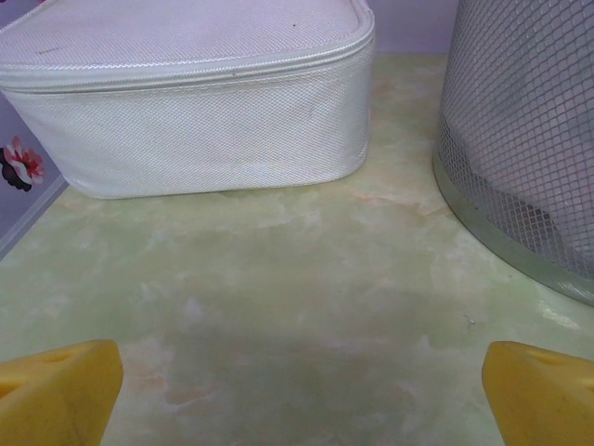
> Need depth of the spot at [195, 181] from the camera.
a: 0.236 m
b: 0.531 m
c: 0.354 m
a: 0.236 m
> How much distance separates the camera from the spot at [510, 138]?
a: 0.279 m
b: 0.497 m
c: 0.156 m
c: 0.156 m
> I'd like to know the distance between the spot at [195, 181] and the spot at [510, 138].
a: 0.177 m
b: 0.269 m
a: 0.177 m
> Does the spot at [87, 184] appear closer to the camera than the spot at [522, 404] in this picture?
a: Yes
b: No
b: No
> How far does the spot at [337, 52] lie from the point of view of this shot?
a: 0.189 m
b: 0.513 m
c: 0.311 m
a: 0.189 m
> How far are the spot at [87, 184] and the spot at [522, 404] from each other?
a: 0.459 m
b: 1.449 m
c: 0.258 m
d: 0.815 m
c: 0.258 m
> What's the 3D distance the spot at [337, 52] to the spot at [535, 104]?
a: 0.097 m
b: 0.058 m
a: 0.097 m
